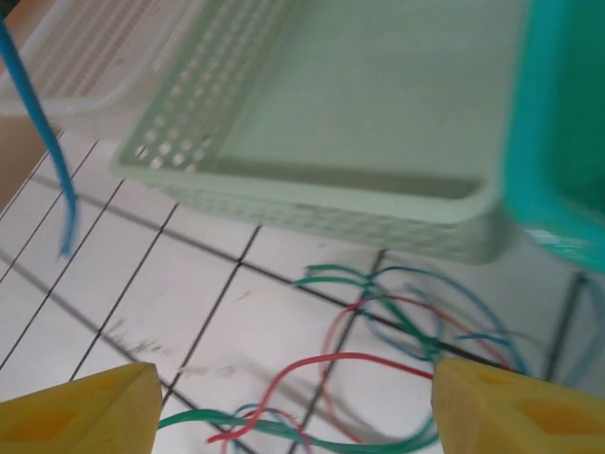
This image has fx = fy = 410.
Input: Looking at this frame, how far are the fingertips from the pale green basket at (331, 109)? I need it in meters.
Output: approximately 0.271 m
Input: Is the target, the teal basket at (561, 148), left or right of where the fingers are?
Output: right
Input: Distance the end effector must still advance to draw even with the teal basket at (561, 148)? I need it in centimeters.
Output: approximately 7.2 cm
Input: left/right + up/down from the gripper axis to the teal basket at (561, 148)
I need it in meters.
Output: 0.095 m to the right, 0.036 m up
